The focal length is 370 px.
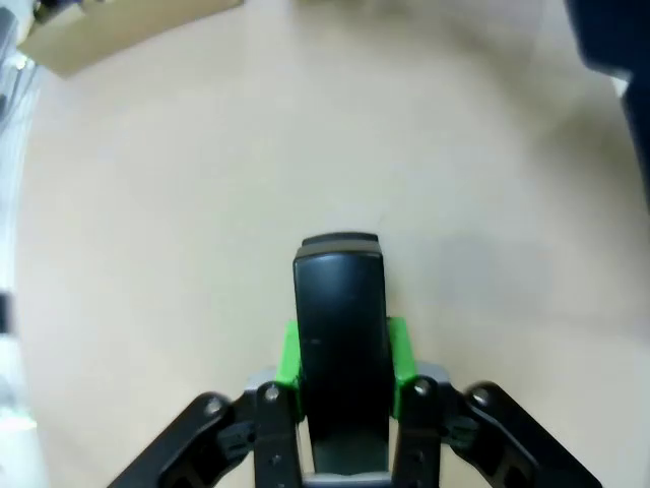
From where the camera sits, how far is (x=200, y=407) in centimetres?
9.7

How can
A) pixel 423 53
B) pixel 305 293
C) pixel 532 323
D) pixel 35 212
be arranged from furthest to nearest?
pixel 35 212 > pixel 423 53 > pixel 532 323 > pixel 305 293

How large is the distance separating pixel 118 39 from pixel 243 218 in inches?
9.84

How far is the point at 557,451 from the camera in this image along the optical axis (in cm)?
7.0

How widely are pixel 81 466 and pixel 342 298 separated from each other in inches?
13.42

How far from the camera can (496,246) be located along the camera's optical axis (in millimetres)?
217

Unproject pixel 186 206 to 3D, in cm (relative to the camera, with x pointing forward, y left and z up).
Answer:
(26.1, 10.3, 3.3)

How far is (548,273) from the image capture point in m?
0.209

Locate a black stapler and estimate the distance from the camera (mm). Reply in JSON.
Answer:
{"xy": [339, 291], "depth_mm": 113}

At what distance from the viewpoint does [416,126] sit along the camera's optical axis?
0.767 feet

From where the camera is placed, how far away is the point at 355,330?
11.3 centimetres

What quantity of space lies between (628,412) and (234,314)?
0.968 feet

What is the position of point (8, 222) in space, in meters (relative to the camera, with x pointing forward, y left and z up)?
(0.311, 0.360, 0.033)

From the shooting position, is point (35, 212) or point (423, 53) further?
point (35, 212)

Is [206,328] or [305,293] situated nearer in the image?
[305,293]

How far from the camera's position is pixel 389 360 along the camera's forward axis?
0.377 feet

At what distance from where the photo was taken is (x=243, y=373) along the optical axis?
0.240 metres
